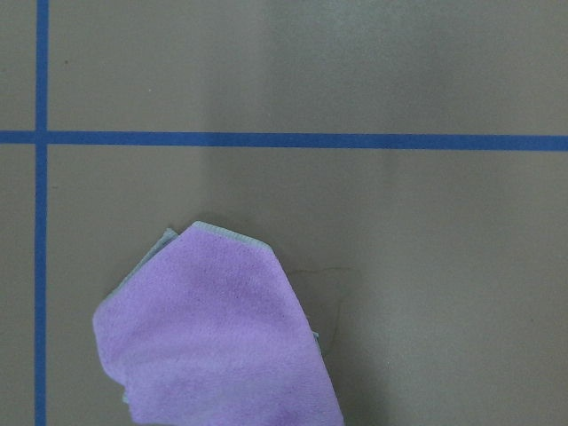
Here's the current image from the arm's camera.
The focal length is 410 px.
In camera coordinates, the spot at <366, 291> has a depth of 29 centimeters.
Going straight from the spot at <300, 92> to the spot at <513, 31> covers 15 centimeters.
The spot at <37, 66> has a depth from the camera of 32 centimeters.
